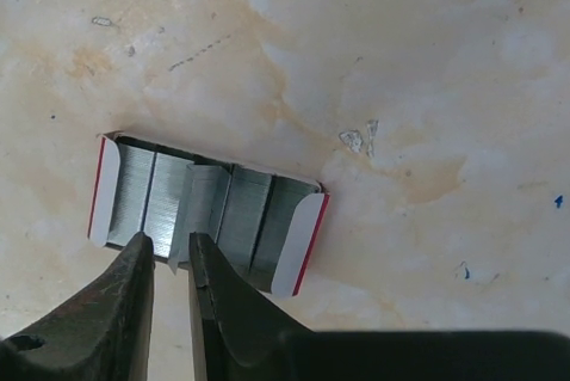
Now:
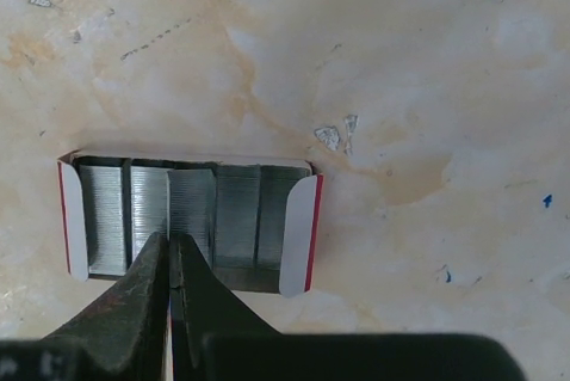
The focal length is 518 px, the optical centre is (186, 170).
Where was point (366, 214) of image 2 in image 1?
[388, 212]
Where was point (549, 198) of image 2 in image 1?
[560, 199]
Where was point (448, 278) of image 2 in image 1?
[467, 275]
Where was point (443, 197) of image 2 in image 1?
[459, 197]
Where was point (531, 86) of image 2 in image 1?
[537, 94]
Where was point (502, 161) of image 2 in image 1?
[513, 164]
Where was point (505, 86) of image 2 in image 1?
[512, 94]
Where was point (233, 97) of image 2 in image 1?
[266, 104]
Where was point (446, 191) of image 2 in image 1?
[462, 191]
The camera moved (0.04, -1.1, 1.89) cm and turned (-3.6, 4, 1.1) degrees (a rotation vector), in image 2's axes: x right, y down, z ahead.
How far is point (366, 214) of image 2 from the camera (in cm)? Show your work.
Match in image 1: (388, 212)
Lens distortion: small
Without the rotation = (388, 212) rotated by (3.6, -4, -1.1) degrees = (347, 175)
Shift in y = 175 − 214 = -39 px
Pixels from centre = 175 − 170 = 5 px
Depth = (focal length × move down − pixels from centre × move ahead) / shift = (518 × (-1.1) − 5 × 1.89) / (-39) = (-569.8 − 9.45) / (-39) = -579.25 / (-39) = 14.9 cm
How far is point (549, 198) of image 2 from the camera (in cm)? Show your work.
Match in image 1: (560, 199)
Lens distortion: small
Without the rotation = (560, 199) rotated by (3.6, -4, -1.1) degrees = (507, 159)
Shift in x = 507 − 549 = -42 px
Pixels from centre = 507 − 186 = 321 px
Depth = (focal length × move right − pixels from centre × move ahead) / shift = (518 × 0.04 − 321 × 1.89) / (-42) = (20.72 − 606.69) / (-42) = -585.97 / (-42) = 14.0 cm
